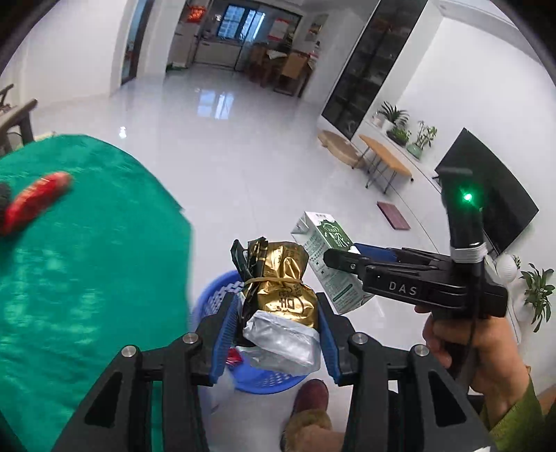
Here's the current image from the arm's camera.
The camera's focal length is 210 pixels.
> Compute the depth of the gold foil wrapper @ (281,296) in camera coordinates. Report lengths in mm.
The gold foil wrapper @ (281,296) sits about 110 millimeters away.
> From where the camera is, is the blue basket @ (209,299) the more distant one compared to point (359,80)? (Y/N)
N
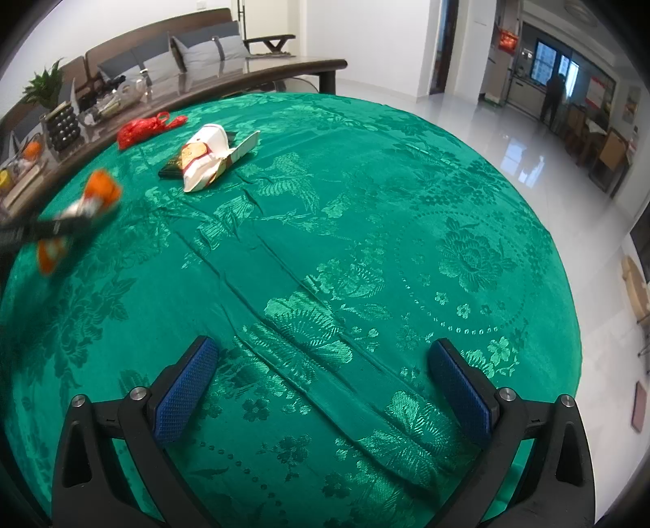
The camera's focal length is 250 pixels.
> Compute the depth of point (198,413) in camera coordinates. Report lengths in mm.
Point (198,413) sits about 88 millimeters away.
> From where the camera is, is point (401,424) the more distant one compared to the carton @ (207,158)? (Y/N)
N
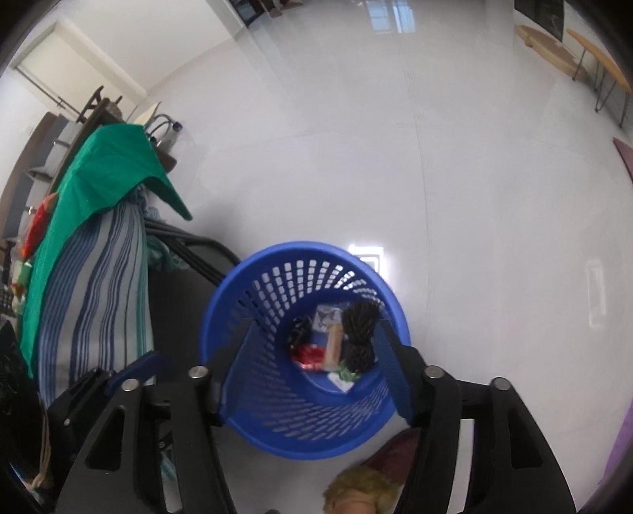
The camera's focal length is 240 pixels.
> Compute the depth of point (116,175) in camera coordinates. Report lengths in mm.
Point (116,175) sits about 186 millimeters away.
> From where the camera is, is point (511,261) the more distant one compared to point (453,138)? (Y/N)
N
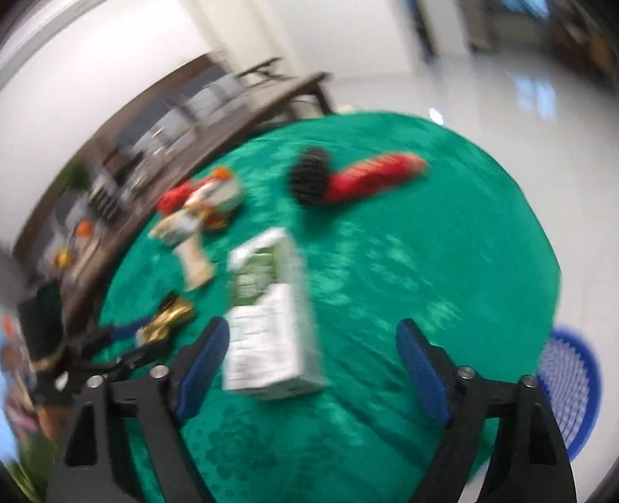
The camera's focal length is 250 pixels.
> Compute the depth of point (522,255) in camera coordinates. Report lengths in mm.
Point (522,255) sits about 134 millimeters away.
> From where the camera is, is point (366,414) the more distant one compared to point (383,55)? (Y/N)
N
